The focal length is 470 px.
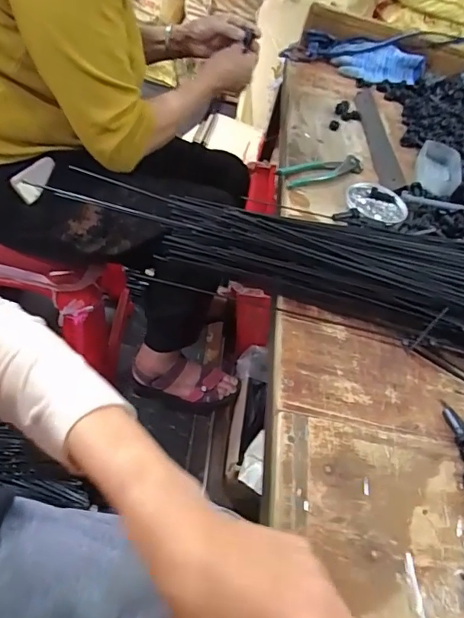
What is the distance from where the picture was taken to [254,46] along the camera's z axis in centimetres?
85.9

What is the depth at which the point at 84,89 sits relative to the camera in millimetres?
637

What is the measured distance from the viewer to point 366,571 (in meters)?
0.38

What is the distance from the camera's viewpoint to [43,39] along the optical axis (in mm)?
600

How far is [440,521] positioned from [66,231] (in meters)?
0.65

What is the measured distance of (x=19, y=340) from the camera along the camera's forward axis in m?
0.34

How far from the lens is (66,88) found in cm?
64.3

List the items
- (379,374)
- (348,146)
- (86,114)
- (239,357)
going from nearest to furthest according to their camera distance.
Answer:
1. (379,374)
2. (86,114)
3. (348,146)
4. (239,357)

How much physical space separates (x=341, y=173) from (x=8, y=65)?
1.622 ft

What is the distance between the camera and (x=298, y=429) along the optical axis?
0.45m

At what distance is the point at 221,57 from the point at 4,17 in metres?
0.35

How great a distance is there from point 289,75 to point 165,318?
1.832 ft

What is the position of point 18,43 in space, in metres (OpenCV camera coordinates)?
(-0.280, -0.349, 0.622)

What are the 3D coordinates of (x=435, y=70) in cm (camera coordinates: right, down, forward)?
(46.6, -54.6, 108.7)

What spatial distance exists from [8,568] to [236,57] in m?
0.79

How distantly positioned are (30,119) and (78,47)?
0.532 ft

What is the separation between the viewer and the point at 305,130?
2.634ft

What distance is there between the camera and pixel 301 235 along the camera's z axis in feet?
1.73

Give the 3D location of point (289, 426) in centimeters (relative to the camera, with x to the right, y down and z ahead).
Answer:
(5.4, 11.0, 44.4)

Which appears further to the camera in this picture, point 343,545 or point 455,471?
point 455,471

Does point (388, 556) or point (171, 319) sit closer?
point (388, 556)

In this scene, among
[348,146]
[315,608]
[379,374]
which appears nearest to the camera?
[315,608]

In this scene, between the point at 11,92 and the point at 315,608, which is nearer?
the point at 315,608
